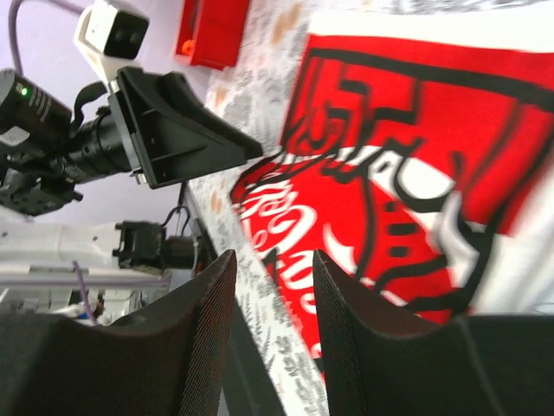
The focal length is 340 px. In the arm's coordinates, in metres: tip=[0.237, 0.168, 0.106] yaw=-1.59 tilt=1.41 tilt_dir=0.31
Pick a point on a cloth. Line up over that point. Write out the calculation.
Cloth: at (410, 169)
Spot straight below the gripper: (397, 268)
Error right in the picture ≈ 0.015 m
Error up in the picture ≈ 0.051 m
Picture right, in the arm's axes = (cos(yaw), sin(yaw)) = (cos(-1.59), sin(-1.59)) = (-0.019, -1.000)
Picture up, in the arm's axes = (-sin(yaw), cos(yaw)) = (1.000, -0.019)
Move = error right × picture right + error up × picture up = 0.015 × (-0.019, -1.000) + 0.051 × (1.000, -0.019) = (0.051, -0.016) m
Goal = tip + move = (0.237, 0.168) + (0.051, -0.016) = (0.288, 0.152) m
Distance to move = √(0.051² + (-0.016)²) = 0.053 m
Lined up before moving (within 0.02 m)? 0.053 ≥ 0.02, so no
